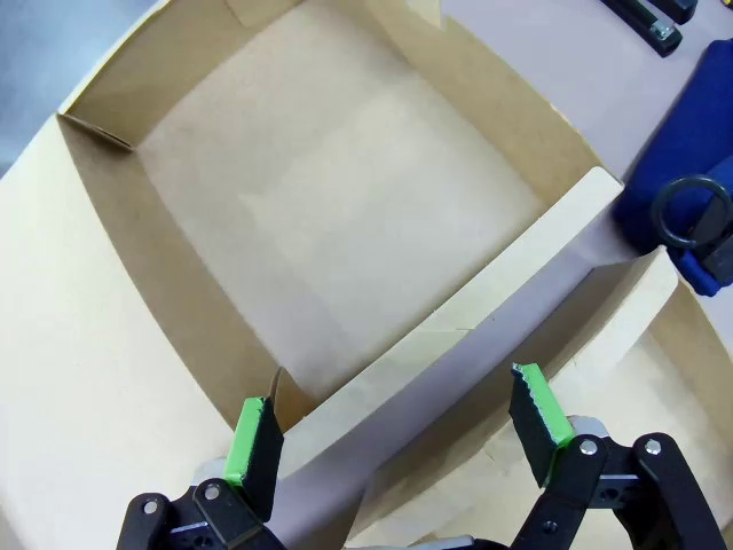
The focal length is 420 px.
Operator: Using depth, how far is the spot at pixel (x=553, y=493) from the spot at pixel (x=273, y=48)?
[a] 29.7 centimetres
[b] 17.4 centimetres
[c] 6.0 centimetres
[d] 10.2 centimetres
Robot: a
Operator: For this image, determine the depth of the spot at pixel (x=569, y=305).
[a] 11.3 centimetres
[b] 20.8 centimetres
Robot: b
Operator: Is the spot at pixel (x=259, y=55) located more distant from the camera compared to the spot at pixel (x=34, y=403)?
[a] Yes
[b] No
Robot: a
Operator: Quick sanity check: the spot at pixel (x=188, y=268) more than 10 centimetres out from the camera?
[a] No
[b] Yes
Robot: b
